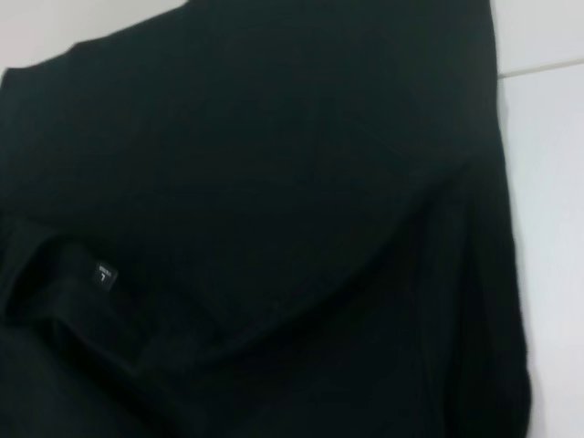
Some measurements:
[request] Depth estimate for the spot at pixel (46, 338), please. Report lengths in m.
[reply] 0.371
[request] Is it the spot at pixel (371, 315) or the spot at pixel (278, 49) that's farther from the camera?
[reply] spot at pixel (278, 49)
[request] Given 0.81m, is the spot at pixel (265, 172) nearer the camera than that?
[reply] Yes
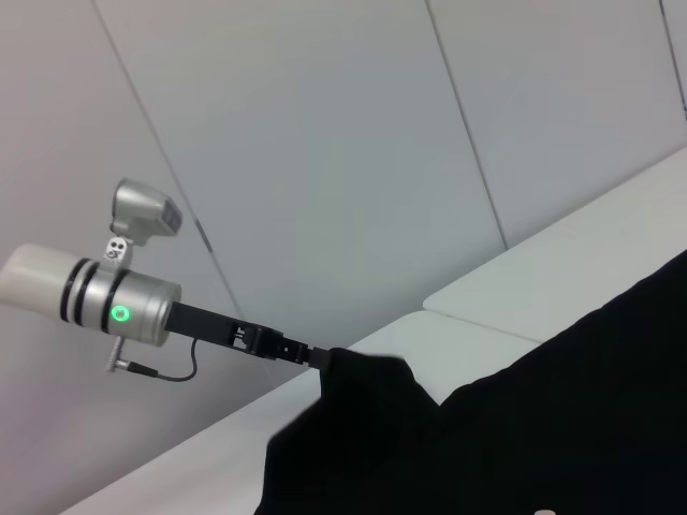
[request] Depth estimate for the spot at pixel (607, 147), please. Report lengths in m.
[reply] 1.034
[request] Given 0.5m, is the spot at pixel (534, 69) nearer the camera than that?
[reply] No
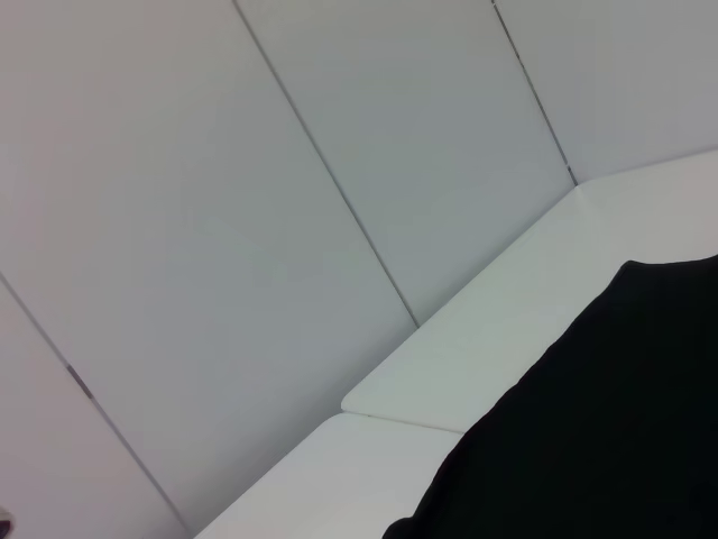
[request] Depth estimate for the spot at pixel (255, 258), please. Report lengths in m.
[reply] 0.877
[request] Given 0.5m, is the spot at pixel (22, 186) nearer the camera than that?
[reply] No
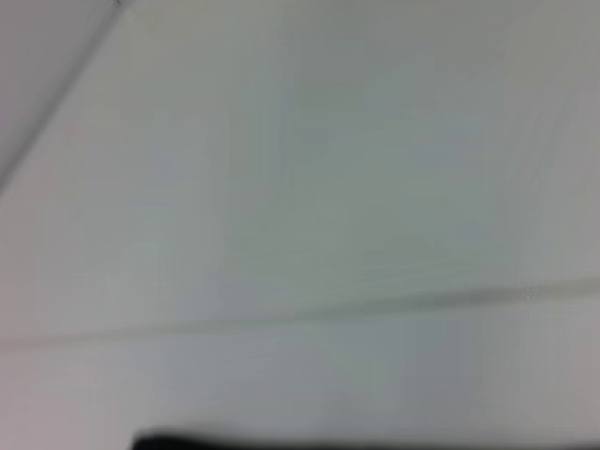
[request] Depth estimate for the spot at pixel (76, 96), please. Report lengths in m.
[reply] 0.861
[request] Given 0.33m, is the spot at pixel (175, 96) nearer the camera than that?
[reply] No
